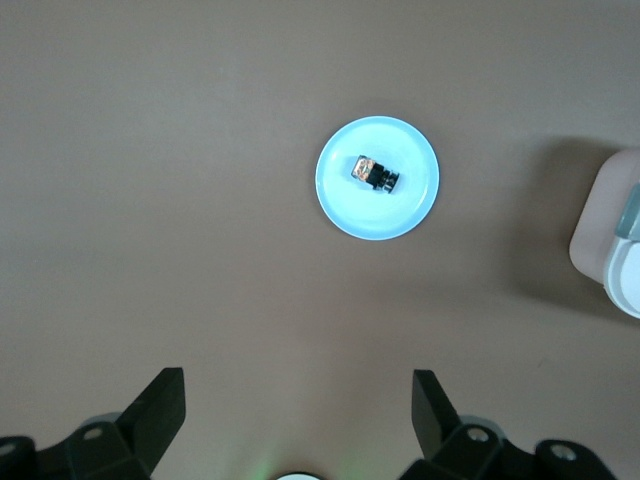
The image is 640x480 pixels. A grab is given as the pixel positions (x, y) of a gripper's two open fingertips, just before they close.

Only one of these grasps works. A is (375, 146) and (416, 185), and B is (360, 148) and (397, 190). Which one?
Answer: B

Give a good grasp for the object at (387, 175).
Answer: [[365, 190], [382, 158]]

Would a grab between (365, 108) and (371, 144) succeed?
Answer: Yes

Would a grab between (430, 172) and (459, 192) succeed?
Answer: No

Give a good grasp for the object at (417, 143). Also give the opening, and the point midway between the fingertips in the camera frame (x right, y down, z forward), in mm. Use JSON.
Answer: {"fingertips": [[366, 145], [367, 108]], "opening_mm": 54, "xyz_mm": [67, -178, 589]}

